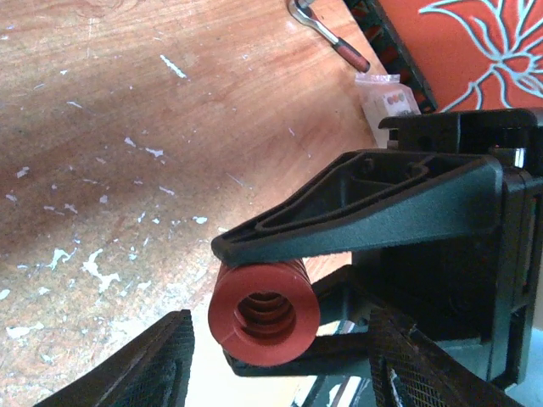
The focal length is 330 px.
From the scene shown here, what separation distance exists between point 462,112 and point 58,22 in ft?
0.94

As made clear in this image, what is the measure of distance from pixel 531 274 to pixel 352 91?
16.57 inches

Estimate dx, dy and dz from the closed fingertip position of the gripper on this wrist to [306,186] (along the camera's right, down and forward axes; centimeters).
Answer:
(1.0, -4.1, 2.4)

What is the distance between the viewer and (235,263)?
0.275 feet

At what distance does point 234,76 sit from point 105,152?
162 mm

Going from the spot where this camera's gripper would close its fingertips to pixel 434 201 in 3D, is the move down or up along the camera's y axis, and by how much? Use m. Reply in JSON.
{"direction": "up", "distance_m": 0.035}

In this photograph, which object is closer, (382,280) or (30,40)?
(382,280)

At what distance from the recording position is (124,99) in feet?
0.87

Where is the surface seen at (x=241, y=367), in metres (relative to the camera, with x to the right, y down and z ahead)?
(-0.010, 0.045, 0.093)

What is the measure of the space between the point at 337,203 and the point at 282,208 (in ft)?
0.09

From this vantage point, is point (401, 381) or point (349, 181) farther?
point (349, 181)

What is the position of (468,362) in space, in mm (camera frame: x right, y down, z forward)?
(59, 48, 101)

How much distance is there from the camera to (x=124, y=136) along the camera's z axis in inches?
10.08

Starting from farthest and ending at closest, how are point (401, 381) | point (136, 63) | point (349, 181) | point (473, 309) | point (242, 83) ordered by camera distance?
point (242, 83) → point (136, 63) → point (349, 181) → point (473, 309) → point (401, 381)

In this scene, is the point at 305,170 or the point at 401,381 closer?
the point at 401,381

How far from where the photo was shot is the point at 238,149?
0.32 metres

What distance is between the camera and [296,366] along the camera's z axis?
9.4 cm

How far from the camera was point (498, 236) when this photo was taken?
9.4 centimetres

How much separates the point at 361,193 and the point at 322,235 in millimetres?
42

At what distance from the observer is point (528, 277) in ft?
0.35

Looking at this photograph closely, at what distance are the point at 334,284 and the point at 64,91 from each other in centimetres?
23.5

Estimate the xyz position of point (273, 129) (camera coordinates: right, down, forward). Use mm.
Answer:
(-4, -85, 360)

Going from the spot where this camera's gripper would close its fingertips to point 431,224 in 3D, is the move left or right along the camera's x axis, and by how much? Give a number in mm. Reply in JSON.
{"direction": "right", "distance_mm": 41}

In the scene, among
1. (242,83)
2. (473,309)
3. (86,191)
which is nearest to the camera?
(473,309)

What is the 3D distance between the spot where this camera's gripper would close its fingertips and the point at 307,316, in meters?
0.01

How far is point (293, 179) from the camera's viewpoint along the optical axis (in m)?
0.36

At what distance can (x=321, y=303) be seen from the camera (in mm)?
131
